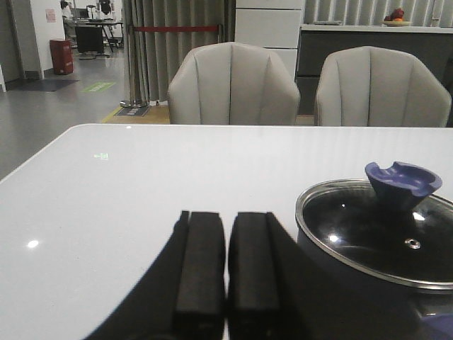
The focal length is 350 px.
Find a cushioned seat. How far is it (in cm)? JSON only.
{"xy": [227, 83], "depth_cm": 132.6}
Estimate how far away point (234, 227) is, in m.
0.107
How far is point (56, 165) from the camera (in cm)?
65.1
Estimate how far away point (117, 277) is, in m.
0.374
